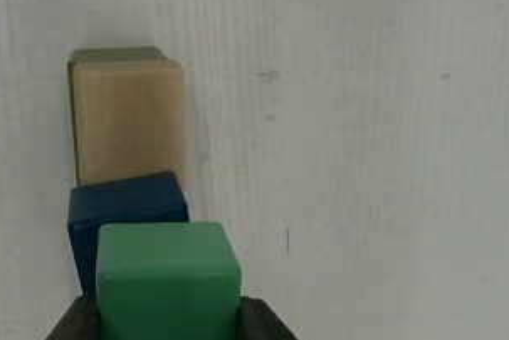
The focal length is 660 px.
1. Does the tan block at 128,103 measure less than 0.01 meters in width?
no
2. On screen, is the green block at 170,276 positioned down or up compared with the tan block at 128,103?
down
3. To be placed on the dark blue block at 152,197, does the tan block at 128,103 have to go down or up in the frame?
down
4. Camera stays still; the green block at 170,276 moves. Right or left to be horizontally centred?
right
